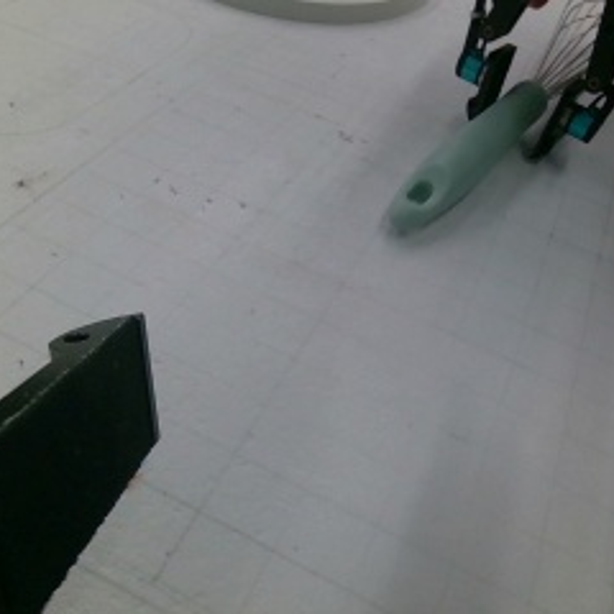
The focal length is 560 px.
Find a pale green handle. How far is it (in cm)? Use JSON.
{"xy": [456, 167], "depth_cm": 24.8}
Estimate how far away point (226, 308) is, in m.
0.204
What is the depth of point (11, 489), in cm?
5.9
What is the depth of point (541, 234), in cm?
26.2
